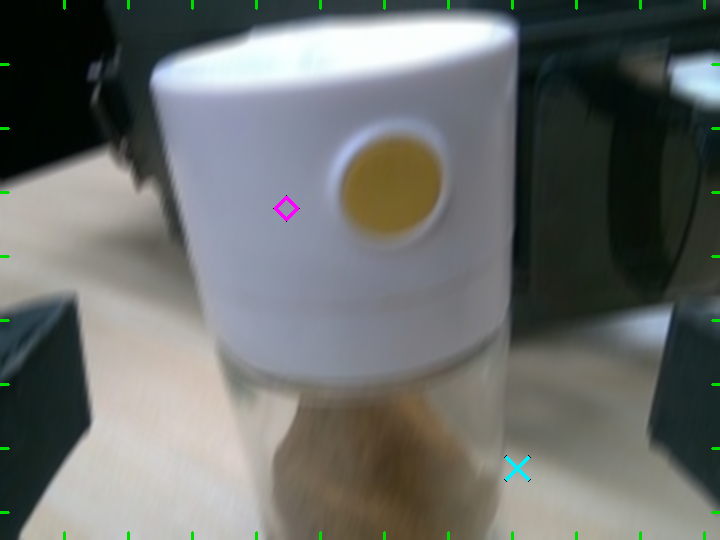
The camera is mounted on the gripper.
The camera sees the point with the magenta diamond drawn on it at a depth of 8.0 centimetres.
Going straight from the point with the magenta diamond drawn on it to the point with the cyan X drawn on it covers 13.0 centimetres.
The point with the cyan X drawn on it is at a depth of 17.6 centimetres.
